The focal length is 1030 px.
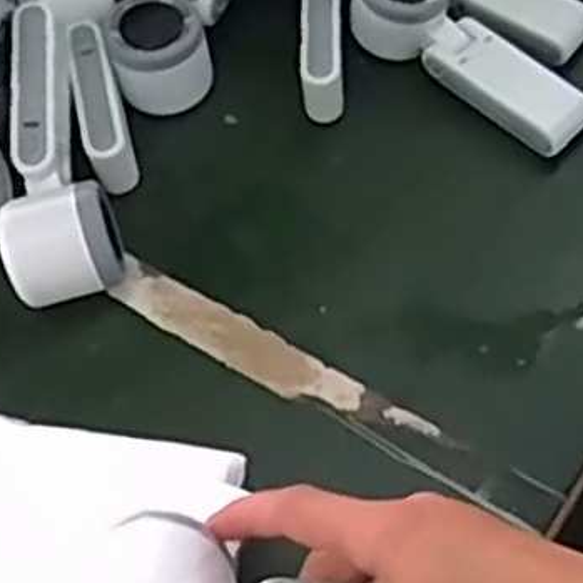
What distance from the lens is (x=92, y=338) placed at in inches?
22.35

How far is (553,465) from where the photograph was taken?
50.0 cm

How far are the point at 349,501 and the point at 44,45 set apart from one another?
13.17 inches

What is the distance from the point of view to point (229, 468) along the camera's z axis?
484mm

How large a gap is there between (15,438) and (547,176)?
32.2 centimetres

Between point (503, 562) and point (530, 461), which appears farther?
point (530, 461)

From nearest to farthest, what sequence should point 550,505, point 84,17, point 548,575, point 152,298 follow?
point 548,575, point 550,505, point 152,298, point 84,17

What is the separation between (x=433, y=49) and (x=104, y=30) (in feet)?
0.648

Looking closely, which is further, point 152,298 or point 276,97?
point 276,97

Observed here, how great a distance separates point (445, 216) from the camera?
0.581 meters

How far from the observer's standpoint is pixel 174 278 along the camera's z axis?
581mm

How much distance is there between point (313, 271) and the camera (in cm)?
57.1

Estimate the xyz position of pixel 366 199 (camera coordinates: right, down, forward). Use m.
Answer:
(0.044, -0.053, 0.593)

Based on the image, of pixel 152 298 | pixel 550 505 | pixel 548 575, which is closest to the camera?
pixel 548 575

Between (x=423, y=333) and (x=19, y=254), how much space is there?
0.213 meters

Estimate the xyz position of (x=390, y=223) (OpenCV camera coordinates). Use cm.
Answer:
(5.6, -3.9, 58.1)

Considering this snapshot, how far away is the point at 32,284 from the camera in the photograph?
1.782 ft

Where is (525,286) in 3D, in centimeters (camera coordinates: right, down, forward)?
(13.0, -0.3, 56.2)

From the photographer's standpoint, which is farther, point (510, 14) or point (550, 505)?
point (510, 14)

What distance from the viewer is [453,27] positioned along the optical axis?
2.041ft

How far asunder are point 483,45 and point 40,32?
0.845 ft

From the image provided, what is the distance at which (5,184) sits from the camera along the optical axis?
0.582 metres

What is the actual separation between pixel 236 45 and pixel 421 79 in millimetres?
123
